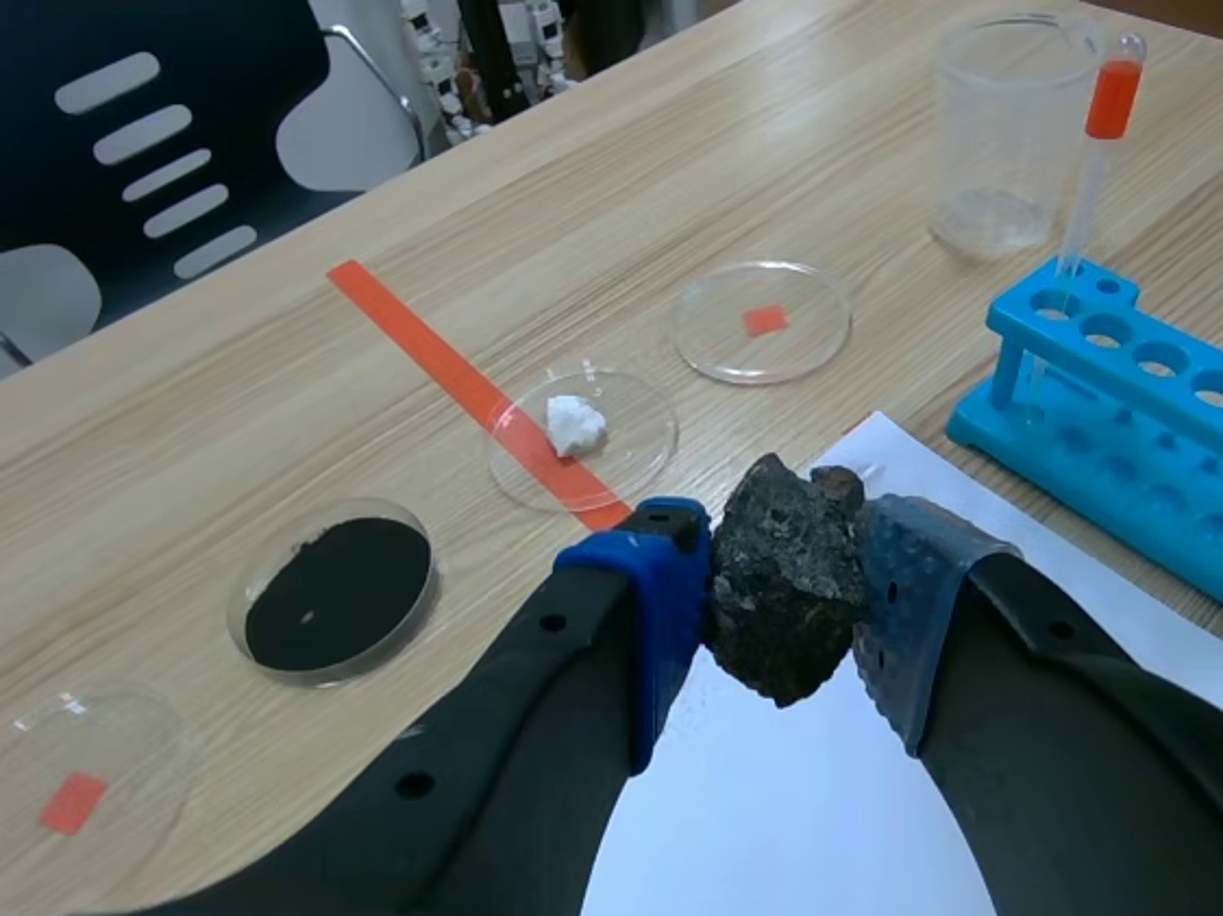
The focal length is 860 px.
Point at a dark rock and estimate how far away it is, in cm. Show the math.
Pixel: (786, 573)
Edge pixels: (713, 575), (865, 588)
Apparent size = √((865 - 713)² + (588 - 575)²) = 153 px
Real size ≈ 2.1 cm
Depth = focal length × real size / apparent size = 860 × 2.1 / 153 = 11.8 cm
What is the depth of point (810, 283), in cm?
46.0
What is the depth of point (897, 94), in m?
0.57
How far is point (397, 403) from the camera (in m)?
0.44
